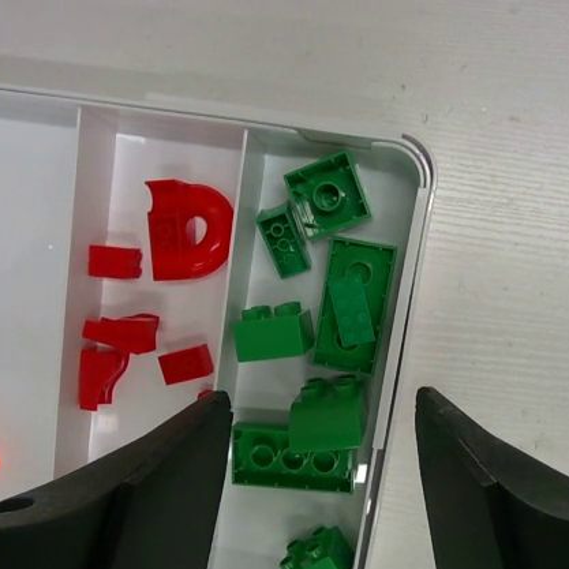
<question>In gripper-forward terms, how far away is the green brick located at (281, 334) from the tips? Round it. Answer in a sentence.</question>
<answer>The forward offset of the green brick located at (281, 334) from the gripper's fingertips along the tool axis is 8cm.</answer>
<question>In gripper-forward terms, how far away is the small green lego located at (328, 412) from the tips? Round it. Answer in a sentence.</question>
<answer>The forward offset of the small green lego located at (328, 412) from the gripper's fingertips along the tool axis is 5cm.</answer>
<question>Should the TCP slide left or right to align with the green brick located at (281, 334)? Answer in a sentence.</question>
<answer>Aligning the TCP with the green brick located at (281, 334) requires a shift to the left.</answer>
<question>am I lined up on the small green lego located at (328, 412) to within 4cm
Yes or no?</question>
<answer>no</answer>
